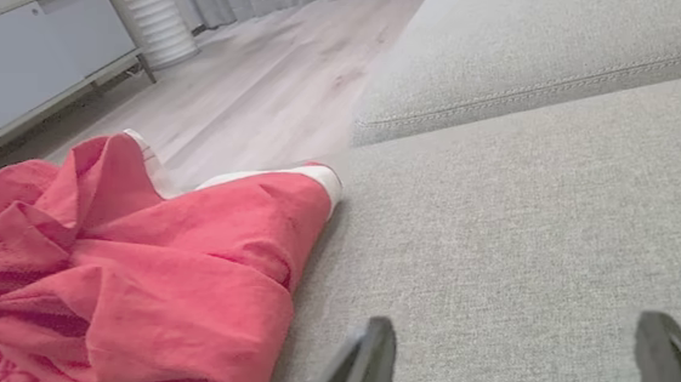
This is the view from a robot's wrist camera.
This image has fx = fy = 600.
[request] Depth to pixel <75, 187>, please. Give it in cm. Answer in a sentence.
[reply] Along the camera's viewing axis, pixel <75, 187> is 29.1 cm out.
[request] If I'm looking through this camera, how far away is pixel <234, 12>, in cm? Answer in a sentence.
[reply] Measured from the camera, pixel <234, 12> is 418.6 cm away.
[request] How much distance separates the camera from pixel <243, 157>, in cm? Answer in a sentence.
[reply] In camera coordinates, pixel <243, 157> has a depth of 179.2 cm.
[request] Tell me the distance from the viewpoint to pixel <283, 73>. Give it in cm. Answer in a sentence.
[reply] Looking through the camera, pixel <283, 73> is about 252.0 cm away.
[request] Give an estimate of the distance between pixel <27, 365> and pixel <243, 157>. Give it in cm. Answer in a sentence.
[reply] The vector from pixel <27, 365> to pixel <243, 157> has a length of 157.7 cm.
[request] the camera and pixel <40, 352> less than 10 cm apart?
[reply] Nope.
